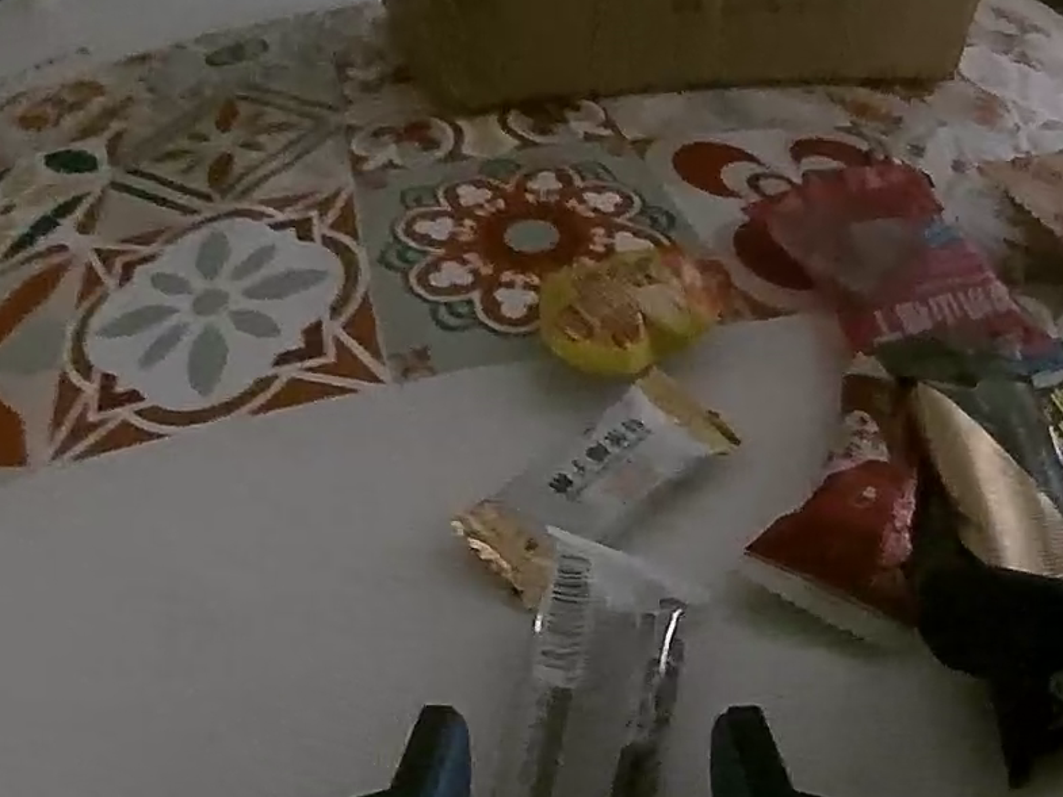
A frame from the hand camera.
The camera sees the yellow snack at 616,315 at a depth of 17.6 centimeters.
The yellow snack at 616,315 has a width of 4.1 centimeters.
